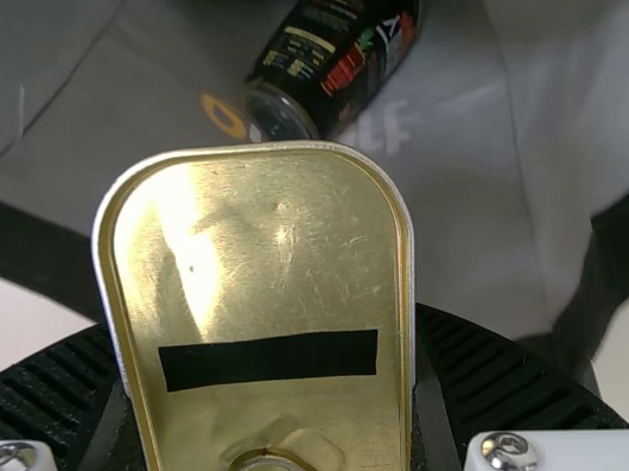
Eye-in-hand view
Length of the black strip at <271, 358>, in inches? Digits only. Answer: 1.6
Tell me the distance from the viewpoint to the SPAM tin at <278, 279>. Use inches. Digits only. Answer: 3.4
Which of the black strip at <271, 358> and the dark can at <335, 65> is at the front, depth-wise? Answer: black strip
